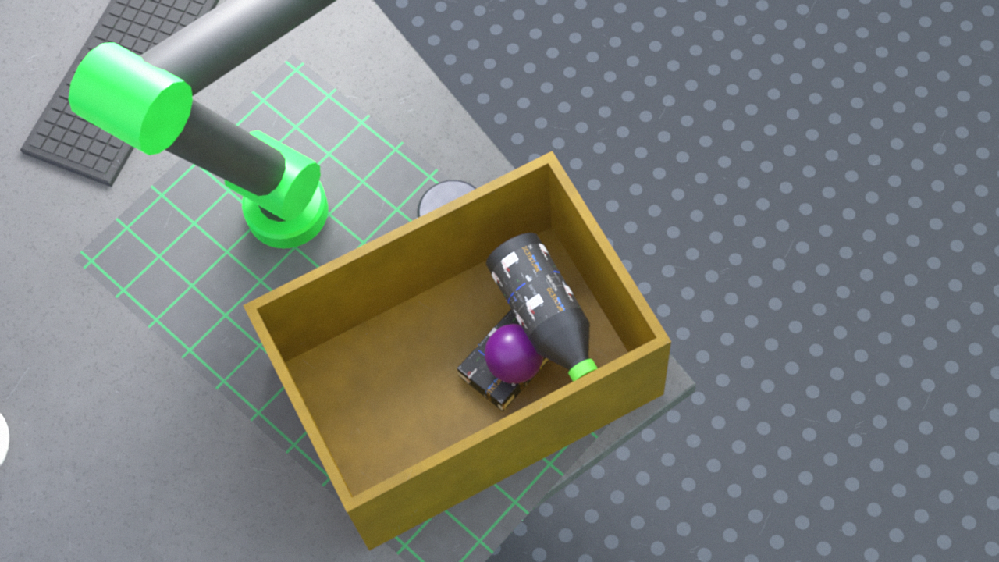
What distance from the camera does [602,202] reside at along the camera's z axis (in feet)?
9.026

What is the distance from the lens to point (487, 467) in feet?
5.412

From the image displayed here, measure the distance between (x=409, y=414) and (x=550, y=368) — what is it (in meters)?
0.172

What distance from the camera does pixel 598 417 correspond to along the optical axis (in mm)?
1697

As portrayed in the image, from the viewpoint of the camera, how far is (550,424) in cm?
162.9

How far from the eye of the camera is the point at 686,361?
8.603 ft

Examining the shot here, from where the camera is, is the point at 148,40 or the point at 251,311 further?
the point at 148,40

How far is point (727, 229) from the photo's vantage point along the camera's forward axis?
8.911 feet

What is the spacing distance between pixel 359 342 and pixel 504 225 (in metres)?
0.221

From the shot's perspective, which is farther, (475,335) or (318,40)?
(318,40)

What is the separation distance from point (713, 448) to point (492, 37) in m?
0.905

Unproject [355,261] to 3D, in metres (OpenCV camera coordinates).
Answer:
(-0.157, -0.022, 1.654)

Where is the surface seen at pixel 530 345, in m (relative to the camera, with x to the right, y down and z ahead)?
(0.034, 0.071, 1.682)

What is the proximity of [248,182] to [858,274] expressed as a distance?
4.423ft

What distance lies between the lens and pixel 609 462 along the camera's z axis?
2.558 metres

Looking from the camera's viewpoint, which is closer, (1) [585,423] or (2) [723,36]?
(1) [585,423]

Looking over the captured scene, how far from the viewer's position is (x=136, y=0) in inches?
78.13
